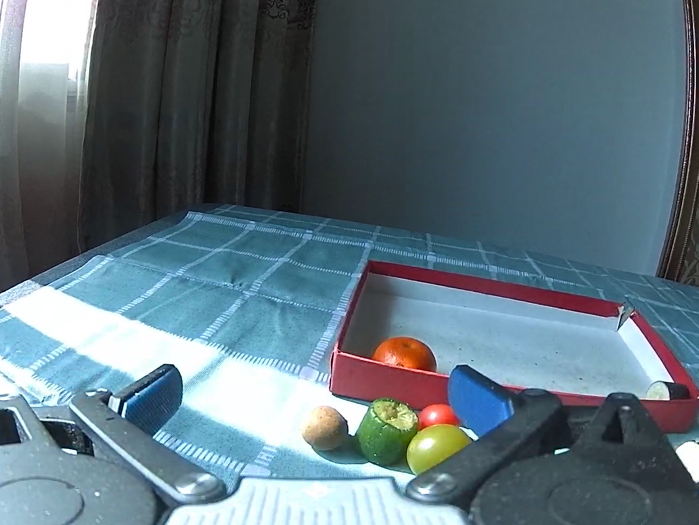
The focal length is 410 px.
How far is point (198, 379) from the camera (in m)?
0.266
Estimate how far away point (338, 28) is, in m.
1.226
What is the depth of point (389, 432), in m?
0.205
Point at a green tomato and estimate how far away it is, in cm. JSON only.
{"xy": [434, 443], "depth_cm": 19.2}
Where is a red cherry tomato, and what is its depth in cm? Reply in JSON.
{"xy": [431, 416], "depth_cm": 22.3}
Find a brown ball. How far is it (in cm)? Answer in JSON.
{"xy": [325, 428], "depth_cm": 20.9}
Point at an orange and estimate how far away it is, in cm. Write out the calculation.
Location: (403, 352)
Endpoints: (378, 346), (434, 358)
Apparent size = √((434 - 378)² + (358 - 346)²) = 57 px
Physical size ≈ 4.0 cm
Distance from the camera = focal length × physical size / apparent size = 410 × 4.0 / 57 = 28.8 cm
